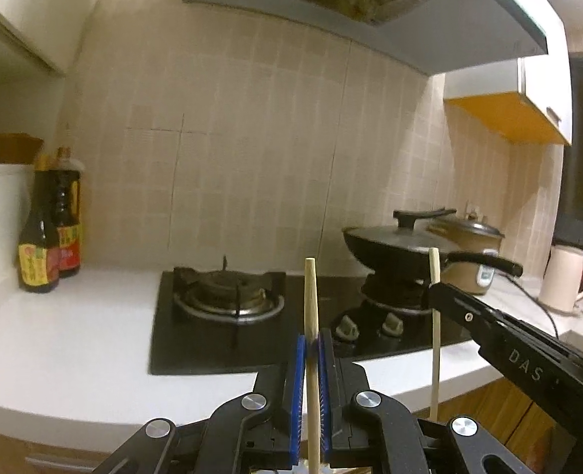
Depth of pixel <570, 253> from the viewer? It's 753 mm away.
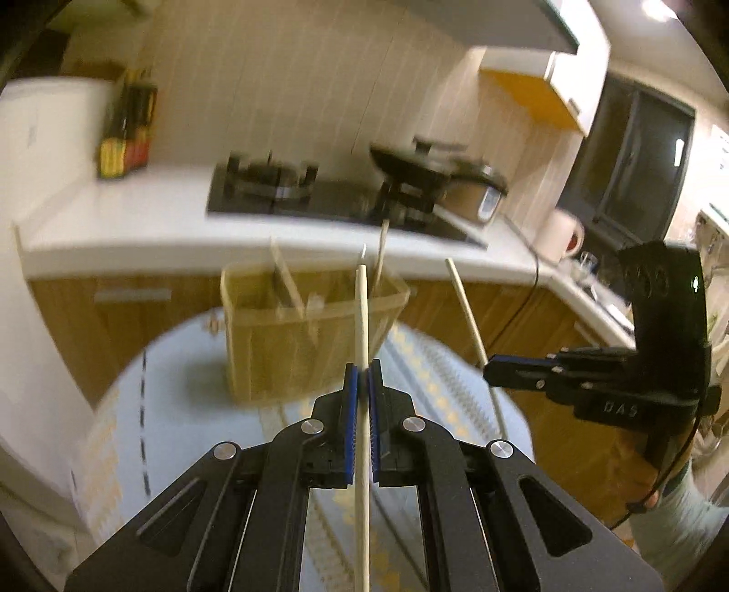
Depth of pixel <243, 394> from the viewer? It's 277 mm away.
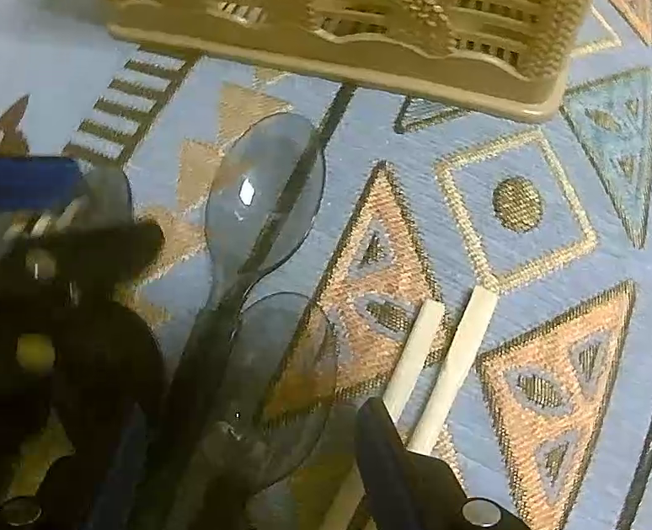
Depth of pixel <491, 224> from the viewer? It's 154 mm away.
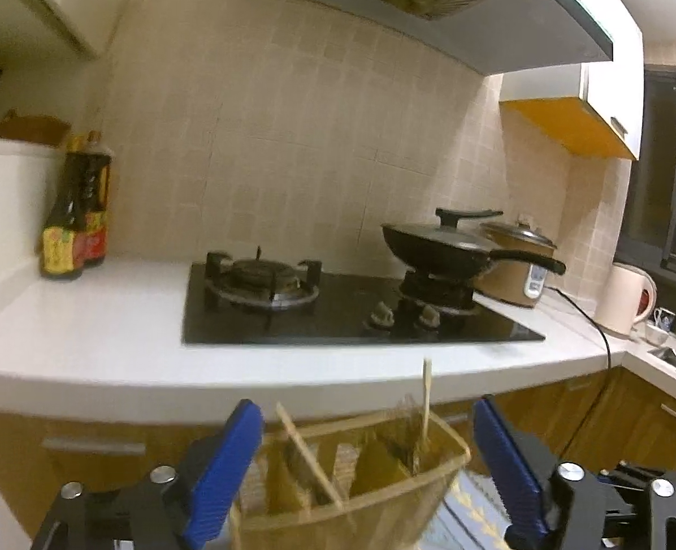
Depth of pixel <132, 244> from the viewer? It's 779 mm away.
